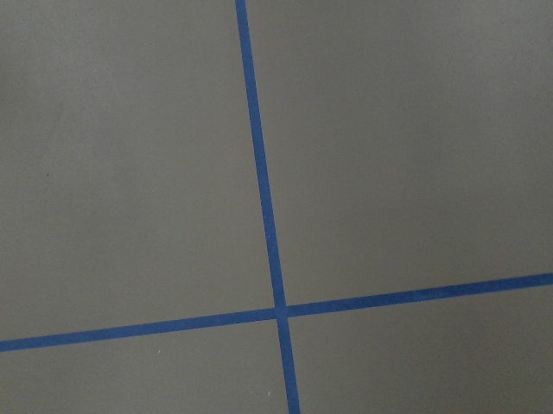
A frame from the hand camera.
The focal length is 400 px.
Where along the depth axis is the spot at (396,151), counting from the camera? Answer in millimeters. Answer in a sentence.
Measured from the camera, the spot at (396,151) is 363 millimeters away.
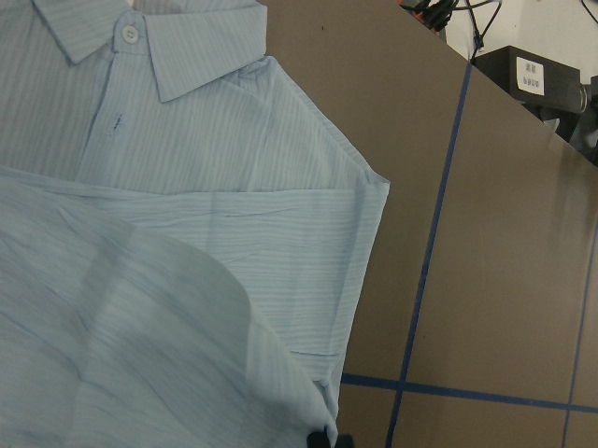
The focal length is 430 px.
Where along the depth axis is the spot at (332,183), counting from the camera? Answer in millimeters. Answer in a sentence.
Measured from the camera, the spot at (332,183) is 428 millimeters away.
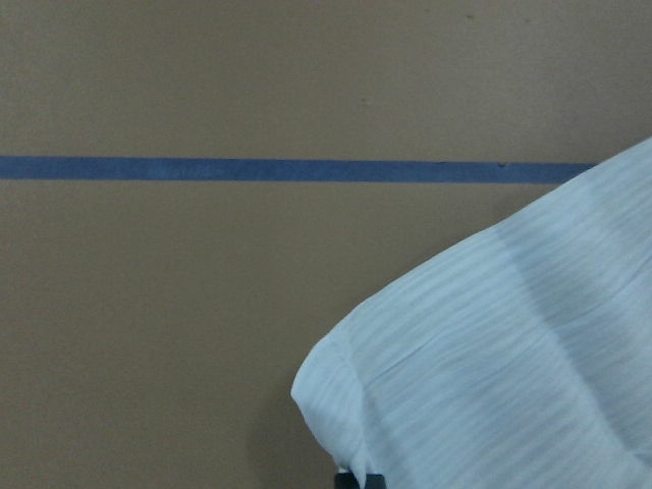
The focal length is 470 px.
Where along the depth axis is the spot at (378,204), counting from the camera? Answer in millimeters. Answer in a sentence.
Measured from the camera, the spot at (378,204) is 198 millimeters away.
